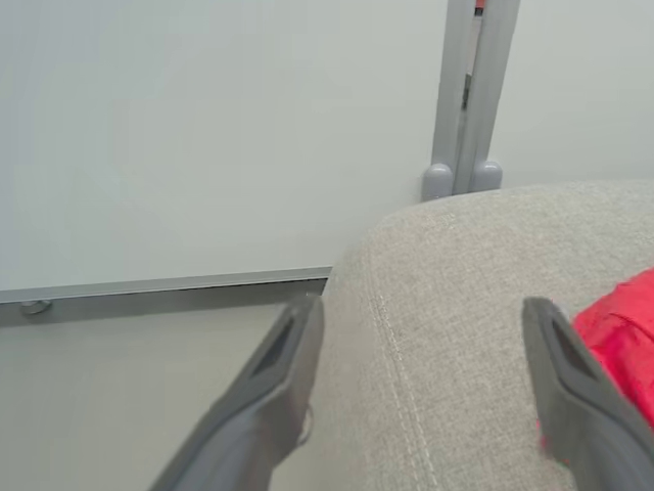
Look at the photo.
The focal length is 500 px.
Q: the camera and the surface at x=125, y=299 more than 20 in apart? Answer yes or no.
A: Yes
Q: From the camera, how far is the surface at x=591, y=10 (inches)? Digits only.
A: 21.1
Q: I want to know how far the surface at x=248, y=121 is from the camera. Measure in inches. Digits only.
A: 23.1
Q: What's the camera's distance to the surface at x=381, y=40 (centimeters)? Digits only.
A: 54.5
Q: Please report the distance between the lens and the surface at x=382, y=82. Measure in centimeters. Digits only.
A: 57.1
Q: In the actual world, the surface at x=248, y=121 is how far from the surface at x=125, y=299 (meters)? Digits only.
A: 0.366
